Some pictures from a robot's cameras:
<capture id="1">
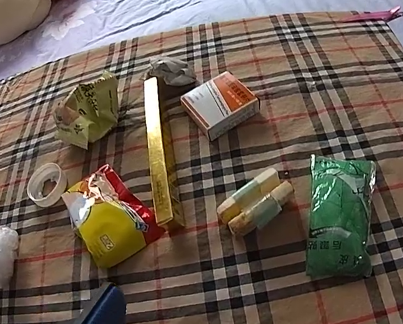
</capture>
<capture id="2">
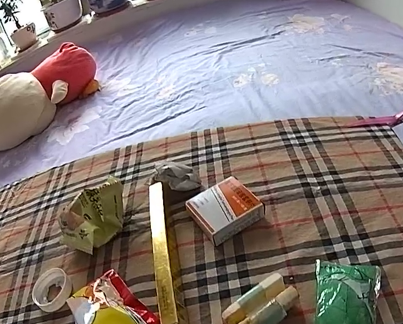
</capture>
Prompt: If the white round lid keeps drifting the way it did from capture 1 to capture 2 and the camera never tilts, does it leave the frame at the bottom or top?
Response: Bottom.

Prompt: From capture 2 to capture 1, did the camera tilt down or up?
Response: Down.

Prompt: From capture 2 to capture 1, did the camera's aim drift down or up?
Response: Down.

